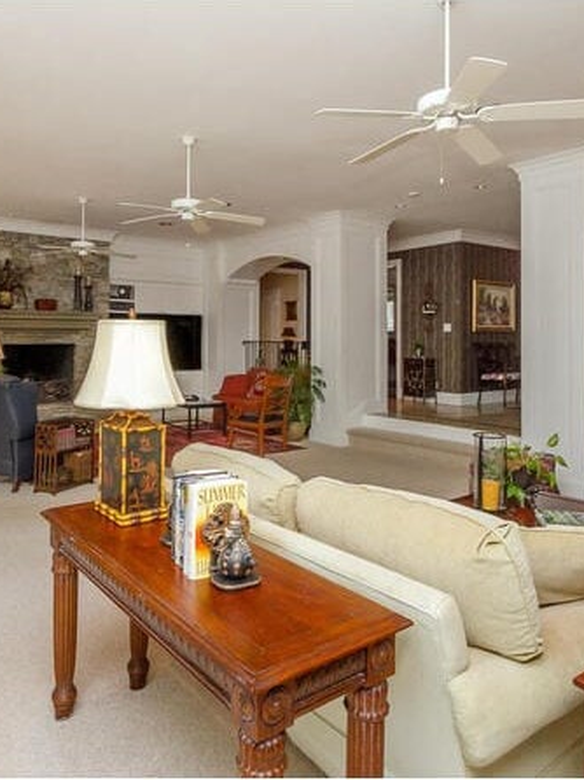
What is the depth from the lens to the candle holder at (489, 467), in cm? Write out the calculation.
Edge pixels: (490, 432), (488, 512)
Physical size across the line of sight ≈ 39.4 cm
Size in the image = √((490 - 488)² + (512 - 432)²) = 80 px
Focal length ≈ 600 px
Depth = focal length × physical size / size in the image = 600 × 39.4 / 80 = 295.5 cm
